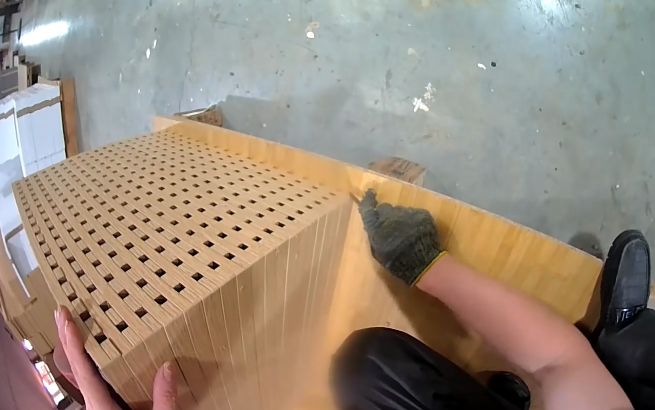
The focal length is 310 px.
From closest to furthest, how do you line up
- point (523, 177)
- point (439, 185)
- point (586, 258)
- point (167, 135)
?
point (586, 258) → point (523, 177) → point (439, 185) → point (167, 135)

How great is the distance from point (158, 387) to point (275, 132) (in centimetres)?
59.0

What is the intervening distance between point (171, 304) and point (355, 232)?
13.27 inches

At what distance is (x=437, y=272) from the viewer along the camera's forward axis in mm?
363

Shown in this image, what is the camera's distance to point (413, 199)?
1.421ft

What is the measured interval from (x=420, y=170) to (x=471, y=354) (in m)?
0.347

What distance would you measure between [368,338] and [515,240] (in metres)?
0.247

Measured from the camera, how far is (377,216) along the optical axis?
1.340 ft

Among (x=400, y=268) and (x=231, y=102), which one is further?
(x=231, y=102)

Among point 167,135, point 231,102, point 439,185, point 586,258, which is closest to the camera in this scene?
point 586,258

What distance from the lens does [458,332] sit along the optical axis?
46.3 centimetres

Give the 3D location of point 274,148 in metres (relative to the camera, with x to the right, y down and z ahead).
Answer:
(-0.093, -0.098, 0.524)

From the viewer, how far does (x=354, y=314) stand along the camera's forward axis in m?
0.559

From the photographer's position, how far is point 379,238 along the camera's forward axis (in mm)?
385

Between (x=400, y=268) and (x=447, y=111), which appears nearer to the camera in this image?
(x=400, y=268)

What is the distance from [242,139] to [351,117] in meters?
0.214

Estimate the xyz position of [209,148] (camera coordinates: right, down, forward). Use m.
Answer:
(-0.238, -0.116, 0.581)

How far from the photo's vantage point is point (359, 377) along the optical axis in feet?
0.964

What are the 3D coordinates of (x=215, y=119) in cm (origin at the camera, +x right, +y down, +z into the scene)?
(-28.6, -22.1, 73.4)

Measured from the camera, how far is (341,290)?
21.99 inches

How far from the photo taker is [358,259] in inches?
20.38

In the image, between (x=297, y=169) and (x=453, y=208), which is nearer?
(x=453, y=208)

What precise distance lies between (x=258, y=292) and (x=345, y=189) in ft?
0.765
